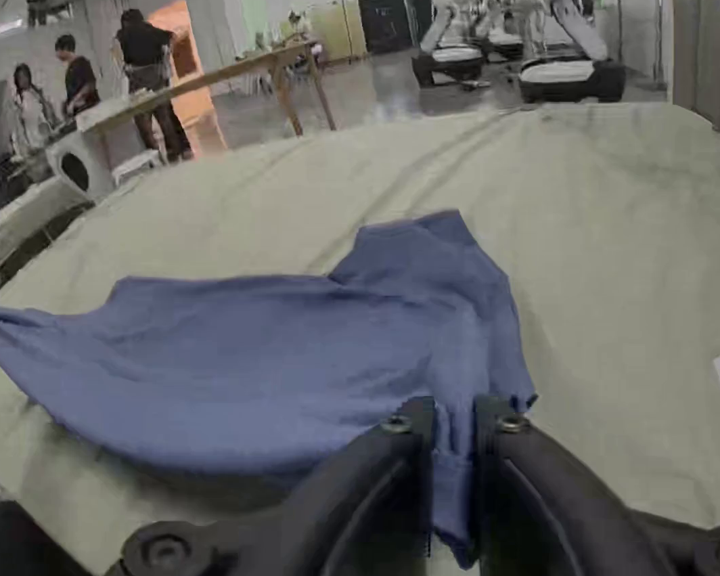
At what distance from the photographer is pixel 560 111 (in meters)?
0.82

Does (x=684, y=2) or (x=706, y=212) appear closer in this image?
(x=706, y=212)

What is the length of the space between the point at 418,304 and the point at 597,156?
480mm

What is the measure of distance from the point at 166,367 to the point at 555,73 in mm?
2432

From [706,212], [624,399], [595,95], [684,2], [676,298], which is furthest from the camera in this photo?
[595,95]

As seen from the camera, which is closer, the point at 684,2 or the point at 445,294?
the point at 445,294

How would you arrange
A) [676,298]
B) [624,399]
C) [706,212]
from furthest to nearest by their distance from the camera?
[706,212] → [676,298] → [624,399]

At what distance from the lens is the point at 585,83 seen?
177.4cm

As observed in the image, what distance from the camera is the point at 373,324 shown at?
38.5 centimetres

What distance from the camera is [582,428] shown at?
24.9cm

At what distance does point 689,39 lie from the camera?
1.767 ft

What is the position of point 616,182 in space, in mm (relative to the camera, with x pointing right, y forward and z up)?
(397, 490, 161)

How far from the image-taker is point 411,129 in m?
0.94

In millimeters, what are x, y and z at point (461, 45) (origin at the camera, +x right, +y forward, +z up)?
(919, 3226, 2421)

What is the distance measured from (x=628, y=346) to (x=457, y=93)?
3379mm

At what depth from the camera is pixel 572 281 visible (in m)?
0.37

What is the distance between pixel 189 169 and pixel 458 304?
1178 millimetres

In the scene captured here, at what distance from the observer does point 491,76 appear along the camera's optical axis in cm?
330.9

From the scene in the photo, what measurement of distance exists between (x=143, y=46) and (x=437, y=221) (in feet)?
11.72

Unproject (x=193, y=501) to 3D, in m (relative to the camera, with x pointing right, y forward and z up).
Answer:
(-0.152, 0.288, -0.183)

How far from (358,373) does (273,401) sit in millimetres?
79

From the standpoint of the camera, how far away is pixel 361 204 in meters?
0.64

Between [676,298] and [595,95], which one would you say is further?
[595,95]
